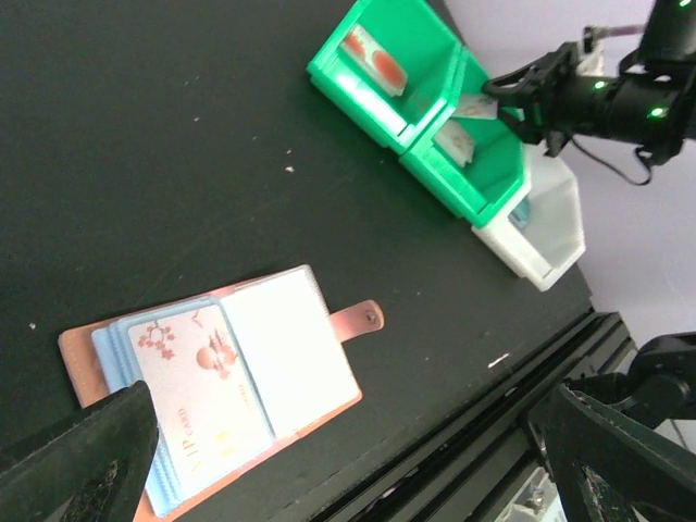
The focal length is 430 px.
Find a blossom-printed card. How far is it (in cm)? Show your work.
Location: (213, 424)
Opposite edges: (173, 314), (230, 471)
Size in pixels = √((230 − 173)² + (471 − 314)²) = 167 px
Actual size ≈ 8.7 cm
Distance = focal length × actual size / size in pixels = 430 × 8.7 / 167 = 22.4 cm
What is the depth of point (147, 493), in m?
0.197
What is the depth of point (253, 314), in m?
0.263
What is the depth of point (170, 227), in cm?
26.3
